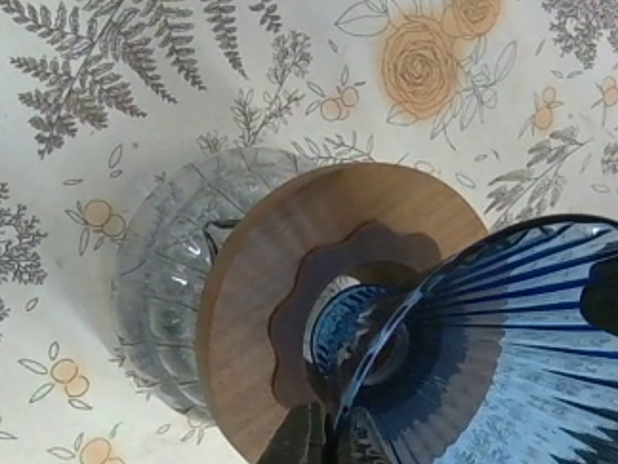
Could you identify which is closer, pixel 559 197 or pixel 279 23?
pixel 279 23

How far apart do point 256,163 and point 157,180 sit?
0.041 m

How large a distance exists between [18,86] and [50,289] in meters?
0.071

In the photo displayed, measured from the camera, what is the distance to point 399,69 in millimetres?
333

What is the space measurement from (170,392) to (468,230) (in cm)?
14.0

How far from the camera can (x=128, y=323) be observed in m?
0.286

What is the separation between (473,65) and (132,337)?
19.6 centimetres

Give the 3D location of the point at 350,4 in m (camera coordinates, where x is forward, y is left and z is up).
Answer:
(0.319, -0.017, 0.093)

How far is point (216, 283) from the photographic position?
19.2cm

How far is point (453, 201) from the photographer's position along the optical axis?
22.1cm

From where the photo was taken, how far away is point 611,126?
1.296 feet

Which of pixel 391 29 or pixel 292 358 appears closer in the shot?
pixel 292 358

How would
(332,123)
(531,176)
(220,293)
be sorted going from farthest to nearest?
(531,176), (332,123), (220,293)

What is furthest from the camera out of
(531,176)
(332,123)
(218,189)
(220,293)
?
(531,176)

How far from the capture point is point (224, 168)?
0.987 ft

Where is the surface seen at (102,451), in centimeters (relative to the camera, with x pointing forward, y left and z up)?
(29.1, 8.3, -8.7)

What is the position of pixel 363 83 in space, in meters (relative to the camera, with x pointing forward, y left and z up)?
(0.326, -0.023, 0.062)

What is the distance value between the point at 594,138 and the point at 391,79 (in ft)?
0.420

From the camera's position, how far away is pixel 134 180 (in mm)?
286

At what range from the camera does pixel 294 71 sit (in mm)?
311

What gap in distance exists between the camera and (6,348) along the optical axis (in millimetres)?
272

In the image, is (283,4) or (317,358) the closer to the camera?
(317,358)

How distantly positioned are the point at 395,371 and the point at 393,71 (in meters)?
0.166
